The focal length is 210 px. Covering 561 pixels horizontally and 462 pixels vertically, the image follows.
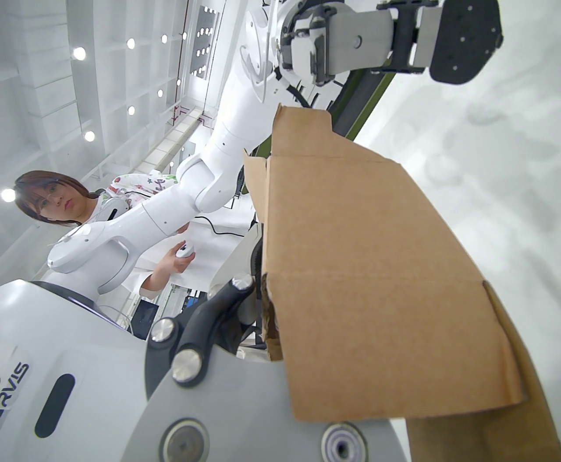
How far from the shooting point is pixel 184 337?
62 mm

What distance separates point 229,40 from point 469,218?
739.5cm

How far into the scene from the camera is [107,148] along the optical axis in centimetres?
488.9

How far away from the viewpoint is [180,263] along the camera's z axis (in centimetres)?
72.4

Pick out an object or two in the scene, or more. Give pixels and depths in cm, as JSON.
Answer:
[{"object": "carton", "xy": [371, 284], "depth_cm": 6.5}]

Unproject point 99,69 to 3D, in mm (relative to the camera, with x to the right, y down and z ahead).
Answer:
(-3574, -3062, 3860)

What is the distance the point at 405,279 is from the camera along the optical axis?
6.6 cm

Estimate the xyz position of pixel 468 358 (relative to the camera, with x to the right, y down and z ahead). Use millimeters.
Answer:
(54, 39, 52)

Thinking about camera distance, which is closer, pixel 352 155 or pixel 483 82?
pixel 352 155

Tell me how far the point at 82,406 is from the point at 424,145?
588 mm

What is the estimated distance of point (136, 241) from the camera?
0.424 metres

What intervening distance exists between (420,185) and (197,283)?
76.1 centimetres

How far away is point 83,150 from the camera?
14.118ft

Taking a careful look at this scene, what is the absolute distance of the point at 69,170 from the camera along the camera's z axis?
415.7cm

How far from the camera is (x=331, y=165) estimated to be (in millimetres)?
110

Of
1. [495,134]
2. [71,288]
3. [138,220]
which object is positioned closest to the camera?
[495,134]

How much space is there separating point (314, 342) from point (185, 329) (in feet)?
0.138

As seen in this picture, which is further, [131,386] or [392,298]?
[131,386]
